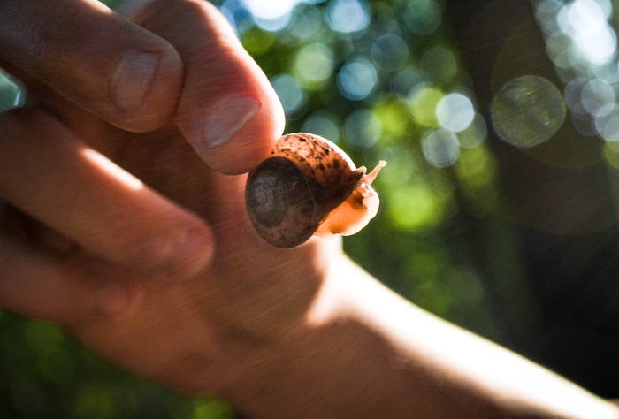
Question: Compute the depth of the snail shell at (309, 193) in camera coordinates.
Answer: 10.4 centimetres

Question: How wide do my fingers need to spread to hold the snail shell at (309, 193)?
Answer: 2.1 centimetres

